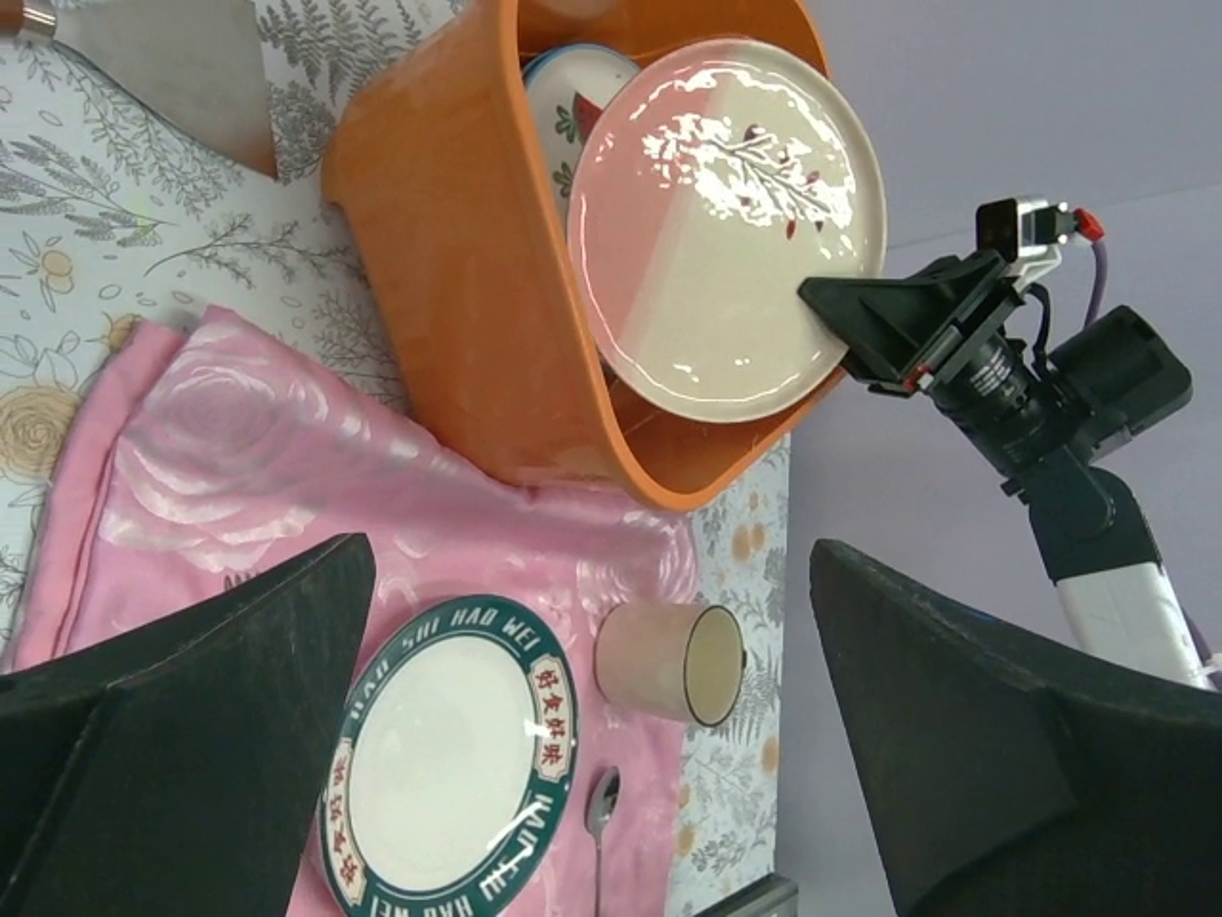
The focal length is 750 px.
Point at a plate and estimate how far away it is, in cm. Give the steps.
Location: (728, 182)
Opposite edges: (650, 399), (797, 59)
Apparent span = sqrt((797 - 650)**2 + (399 - 59)**2) = 370 px
True span ~ 20.9 cm
Distance from the camera = focal length * true span / apparent span = 750 * 20.9 / 370 = 42.4 cm
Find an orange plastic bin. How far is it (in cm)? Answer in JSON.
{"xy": [434, 172], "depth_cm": 33.9}
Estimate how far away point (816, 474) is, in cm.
89.6
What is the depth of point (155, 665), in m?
0.082
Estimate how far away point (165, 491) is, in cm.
33.3
